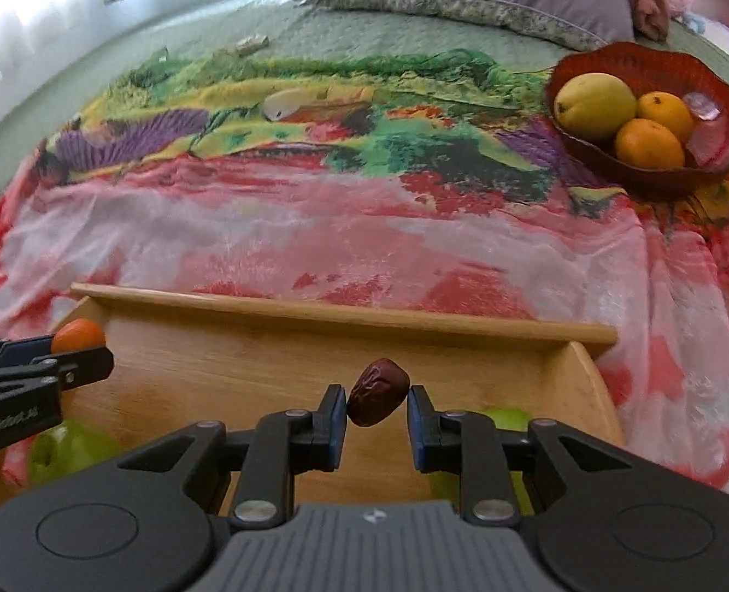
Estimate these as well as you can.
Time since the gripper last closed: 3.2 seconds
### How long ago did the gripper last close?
3.2 seconds

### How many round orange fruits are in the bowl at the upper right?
Two

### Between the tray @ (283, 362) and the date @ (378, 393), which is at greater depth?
tray

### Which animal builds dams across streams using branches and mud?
The beaver

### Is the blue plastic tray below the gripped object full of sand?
No, the tray is light brown wood and has no sand.

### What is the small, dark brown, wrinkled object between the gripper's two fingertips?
It looks like a date.

